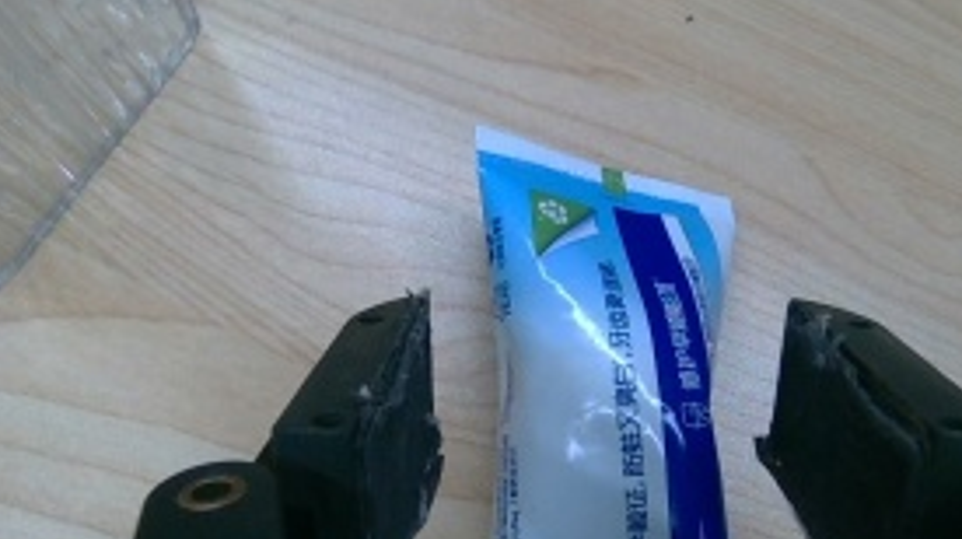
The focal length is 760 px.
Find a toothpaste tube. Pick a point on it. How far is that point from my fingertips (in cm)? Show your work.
Where the fingertips would meet: at (604, 376), depth ≈ 11.2 cm
Toothpaste tube: at (610, 491), depth ≈ 12.1 cm
Ahead = object depth - fingertip depth = 12.1 - 11.2 = 0.9 cm
Right of the fingertips ≈ 0.2 cm
Down from the fingertips ≈ 1.9 cm
Total distance = sqrt(ahead^2 + right^2 + down^2) = sqrt(0.9^2 + 0.2^2 + 1.9^2) = 2.1 cm
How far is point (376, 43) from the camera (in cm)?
17.8
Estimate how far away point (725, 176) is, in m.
0.175
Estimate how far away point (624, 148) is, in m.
0.175
